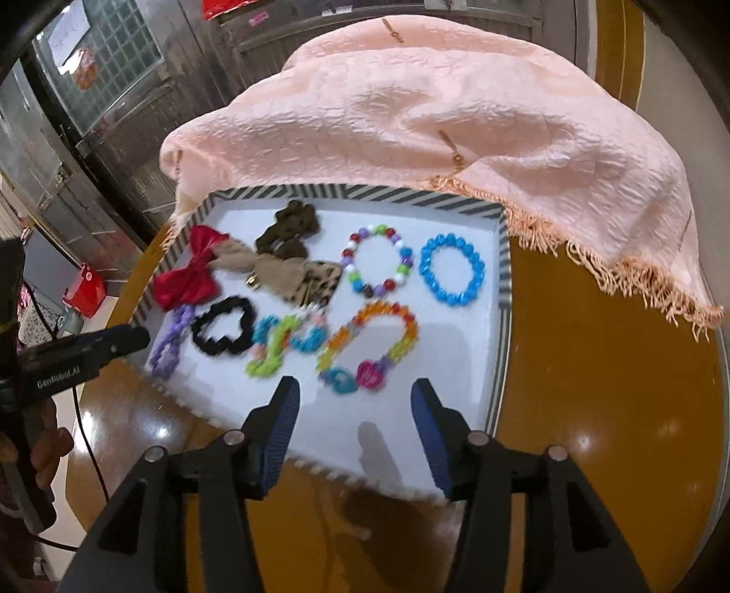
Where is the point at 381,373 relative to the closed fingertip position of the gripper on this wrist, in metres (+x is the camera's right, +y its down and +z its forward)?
(0.018, 0.006, 0.058)

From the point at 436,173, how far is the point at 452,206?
82mm

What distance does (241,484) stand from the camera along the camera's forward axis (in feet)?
0.21

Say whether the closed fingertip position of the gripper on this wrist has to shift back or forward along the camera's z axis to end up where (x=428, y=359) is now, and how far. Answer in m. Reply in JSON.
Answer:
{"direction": "forward", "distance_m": 0.061}

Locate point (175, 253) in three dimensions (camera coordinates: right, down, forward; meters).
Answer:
(-0.203, -0.067, 0.269)

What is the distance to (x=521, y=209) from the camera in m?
0.23

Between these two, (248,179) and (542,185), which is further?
(248,179)

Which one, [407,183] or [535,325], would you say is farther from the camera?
[407,183]

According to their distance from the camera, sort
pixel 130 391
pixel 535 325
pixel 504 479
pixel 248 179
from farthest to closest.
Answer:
pixel 248 179 → pixel 130 391 → pixel 535 325 → pixel 504 479

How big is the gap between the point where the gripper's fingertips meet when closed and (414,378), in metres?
0.07

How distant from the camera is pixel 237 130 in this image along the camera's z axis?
0.27m

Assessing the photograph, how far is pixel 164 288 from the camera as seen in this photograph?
0.24m

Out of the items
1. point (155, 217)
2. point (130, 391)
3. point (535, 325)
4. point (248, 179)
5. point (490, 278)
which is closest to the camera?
point (535, 325)

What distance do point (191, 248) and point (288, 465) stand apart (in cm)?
24.6

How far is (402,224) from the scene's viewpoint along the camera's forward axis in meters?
0.25

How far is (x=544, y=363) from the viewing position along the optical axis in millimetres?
171

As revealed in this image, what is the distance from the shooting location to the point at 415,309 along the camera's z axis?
0.21m

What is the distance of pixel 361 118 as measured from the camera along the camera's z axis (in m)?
0.24

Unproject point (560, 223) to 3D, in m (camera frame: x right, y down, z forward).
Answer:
(0.211, -0.089, 0.216)

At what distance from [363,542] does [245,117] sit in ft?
1.38

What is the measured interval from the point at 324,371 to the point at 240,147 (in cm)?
29.9

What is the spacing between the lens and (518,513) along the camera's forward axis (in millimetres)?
125

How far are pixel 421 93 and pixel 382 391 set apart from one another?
30.5cm

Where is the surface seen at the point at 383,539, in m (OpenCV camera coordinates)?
(0.020, 0.148, 0.137)

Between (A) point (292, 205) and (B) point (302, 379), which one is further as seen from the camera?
(A) point (292, 205)

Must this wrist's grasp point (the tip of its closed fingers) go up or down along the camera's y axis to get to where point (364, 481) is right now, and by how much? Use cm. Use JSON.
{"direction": "down", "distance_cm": 5.9}

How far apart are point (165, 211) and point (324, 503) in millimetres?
1242
